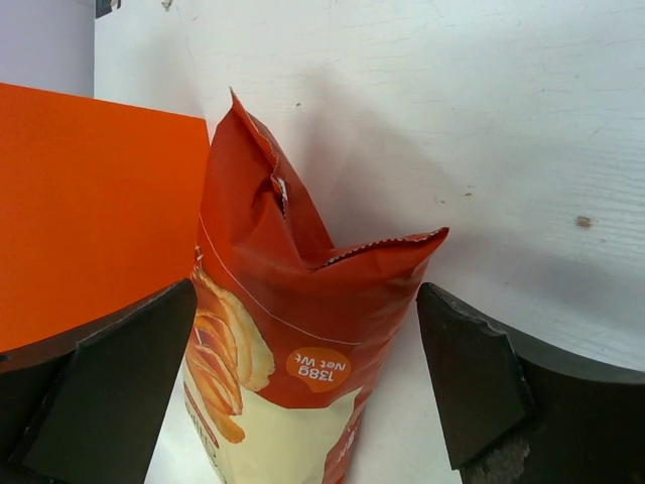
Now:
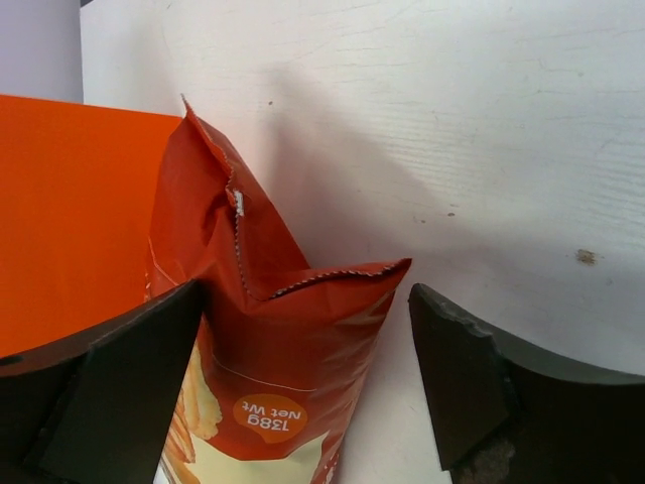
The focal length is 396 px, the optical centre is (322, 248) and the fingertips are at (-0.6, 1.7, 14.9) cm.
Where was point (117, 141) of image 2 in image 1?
[151, 138]
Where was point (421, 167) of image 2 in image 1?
[442, 156]
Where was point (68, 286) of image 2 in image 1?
[106, 268]
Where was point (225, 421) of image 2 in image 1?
[277, 373]
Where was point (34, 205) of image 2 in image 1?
[78, 192]
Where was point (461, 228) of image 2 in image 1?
[476, 205]
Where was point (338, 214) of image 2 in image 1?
[364, 200]
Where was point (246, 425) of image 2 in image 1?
[296, 375]
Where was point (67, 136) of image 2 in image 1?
[107, 132]
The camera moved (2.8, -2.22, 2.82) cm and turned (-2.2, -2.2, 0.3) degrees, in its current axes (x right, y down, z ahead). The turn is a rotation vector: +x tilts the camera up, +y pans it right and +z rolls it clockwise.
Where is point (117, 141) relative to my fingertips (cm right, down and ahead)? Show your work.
Match in image 1: (151, 138)
Lens distortion: small
With the camera's turn undone = (151, 138) rotated by (2.2, 2.2, -0.3) degrees = (166, 124)
Shift in x = 166 - 117 = 49 px
Pixels from centre = 166 - 322 = -156 px
Depth = (focal length * move right - pixels from centre * move ahead) / shift = (396 * 2.8 - (-156) * 2.82) / 49 = (1108.8 - (-439.92)) / 49 = 1548.72 / 49 = 31.6 cm
Right of the camera ~ -16.6 cm
Down from the camera ~ -8.6 cm
From the fingertips = (right, down, depth) - fingertips = (-16.6, -8.6, 31.6) - (-0.6, 1.7, 14.9) = (-16.0, -10.3, 16.7) cm
Between the fingers? no
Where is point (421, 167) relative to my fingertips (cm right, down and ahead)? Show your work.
Match in image 1: (442, 156)
Lens distortion: small
With the camera's turn undone = (442, 156) rotated by (2.2, 2.2, -0.3) degrees = (460, 138)
Shift in x = 460 - 421 = 39 px
Pixels from centre = 460 - 322 = 138 px
Depth = (focal length * move right - pixels from centre * move ahead) / shift = (396 * 2.8 - 138 * 2.82) / 39 = (1108.8 - 389.16) / 39 = 719.64 / 39 = 18.5 cm
Right of the camera = (x - centre x) * depth / focal length = (421 - 322) * 18.5 / 396 = 4.6 cm
Down from the camera = (y - centre y) * depth / focal length = (167 - 248) * 18.5 / 396 = -3.8 cm
From the fingertips = (right, down, depth) - fingertips = (4.6, -3.8, 18.5) - (-0.6, 1.7, 14.9) = (5.2, -5.5, 3.6) cm
Between the fingers? no
